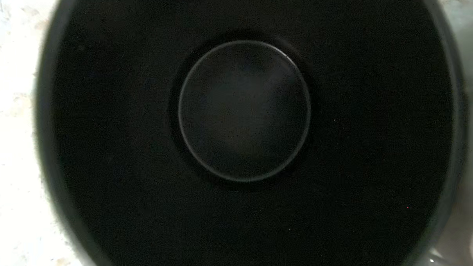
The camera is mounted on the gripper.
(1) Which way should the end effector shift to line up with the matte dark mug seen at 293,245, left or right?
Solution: right
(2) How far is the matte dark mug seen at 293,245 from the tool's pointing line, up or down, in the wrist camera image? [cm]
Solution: 1 cm up
